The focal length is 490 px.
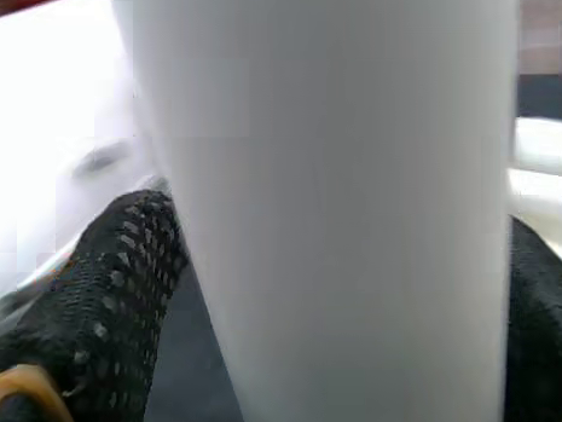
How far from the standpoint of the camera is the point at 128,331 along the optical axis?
60mm

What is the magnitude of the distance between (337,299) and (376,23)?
2.8 centimetres

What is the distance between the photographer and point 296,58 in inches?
1.59

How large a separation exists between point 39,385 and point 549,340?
0.059 meters

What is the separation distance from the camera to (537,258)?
0.069m

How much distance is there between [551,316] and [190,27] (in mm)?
52

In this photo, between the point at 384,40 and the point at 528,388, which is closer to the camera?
the point at 384,40

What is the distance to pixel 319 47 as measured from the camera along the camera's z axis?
40mm

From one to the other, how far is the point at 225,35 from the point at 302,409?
4.4cm

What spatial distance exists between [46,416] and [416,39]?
0.054 meters

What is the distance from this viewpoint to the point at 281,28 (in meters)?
0.039

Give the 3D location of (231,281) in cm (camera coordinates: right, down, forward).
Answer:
(-0.6, 0.8, 5.5)

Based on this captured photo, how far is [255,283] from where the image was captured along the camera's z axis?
0.178 feet

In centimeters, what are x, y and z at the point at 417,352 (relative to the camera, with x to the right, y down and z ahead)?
(1.5, 1.6, 5.5)

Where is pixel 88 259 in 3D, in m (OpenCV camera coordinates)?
(-0.026, 0.007, 0.065)

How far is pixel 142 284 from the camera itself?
64mm

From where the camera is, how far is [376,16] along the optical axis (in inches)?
1.52

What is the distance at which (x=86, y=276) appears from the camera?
2.40 inches

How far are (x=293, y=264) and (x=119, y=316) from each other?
0.078 feet
